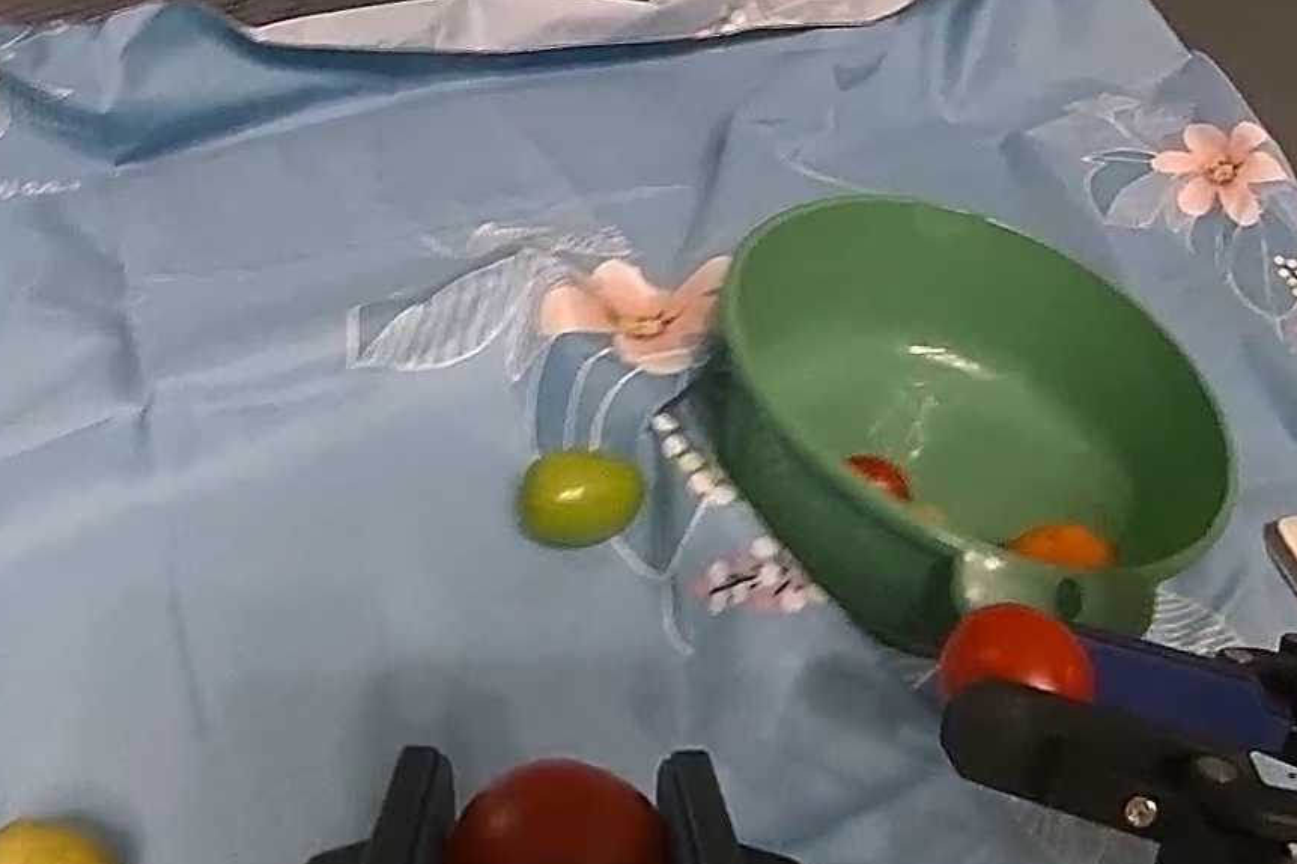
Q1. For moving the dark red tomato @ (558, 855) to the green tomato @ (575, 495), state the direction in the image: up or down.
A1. Up.

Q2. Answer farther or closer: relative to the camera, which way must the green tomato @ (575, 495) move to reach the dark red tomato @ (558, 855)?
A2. Closer.

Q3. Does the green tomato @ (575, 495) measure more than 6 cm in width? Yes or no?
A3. No.

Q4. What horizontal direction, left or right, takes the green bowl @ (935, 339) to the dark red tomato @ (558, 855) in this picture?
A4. Left.

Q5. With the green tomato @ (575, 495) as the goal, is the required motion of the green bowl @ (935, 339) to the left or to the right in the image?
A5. Left.

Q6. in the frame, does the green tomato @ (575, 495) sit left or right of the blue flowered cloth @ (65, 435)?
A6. Right.

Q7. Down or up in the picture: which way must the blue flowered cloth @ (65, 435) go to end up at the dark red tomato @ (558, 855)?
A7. Down.

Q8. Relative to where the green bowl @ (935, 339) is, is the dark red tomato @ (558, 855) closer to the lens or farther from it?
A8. Closer.

